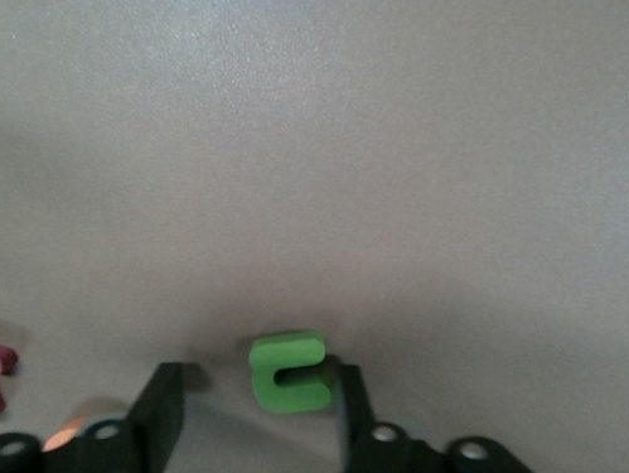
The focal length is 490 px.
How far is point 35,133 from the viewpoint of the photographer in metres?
0.152

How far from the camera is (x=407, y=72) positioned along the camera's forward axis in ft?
0.500

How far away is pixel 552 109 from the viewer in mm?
154

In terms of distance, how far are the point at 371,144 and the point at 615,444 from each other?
12.7cm

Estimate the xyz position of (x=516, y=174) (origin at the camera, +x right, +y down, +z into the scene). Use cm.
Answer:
(6.4, -2.0, 15.6)

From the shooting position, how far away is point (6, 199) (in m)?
0.155

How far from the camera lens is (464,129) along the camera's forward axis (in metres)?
0.154

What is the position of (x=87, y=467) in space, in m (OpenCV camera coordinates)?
(-0.046, 0.047, 0.099)

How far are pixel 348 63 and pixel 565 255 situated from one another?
92 mm

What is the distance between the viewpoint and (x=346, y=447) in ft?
0.436

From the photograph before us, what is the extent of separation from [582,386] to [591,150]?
0.250ft

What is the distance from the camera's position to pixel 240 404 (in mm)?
163

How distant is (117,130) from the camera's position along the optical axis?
15.3 centimetres

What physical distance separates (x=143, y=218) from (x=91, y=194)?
19 millimetres

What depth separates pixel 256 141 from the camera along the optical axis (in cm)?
15.4

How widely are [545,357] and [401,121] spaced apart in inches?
3.52

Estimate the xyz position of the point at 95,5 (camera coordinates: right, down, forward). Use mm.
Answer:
(-70, -74, 149)

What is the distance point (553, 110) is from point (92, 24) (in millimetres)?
149
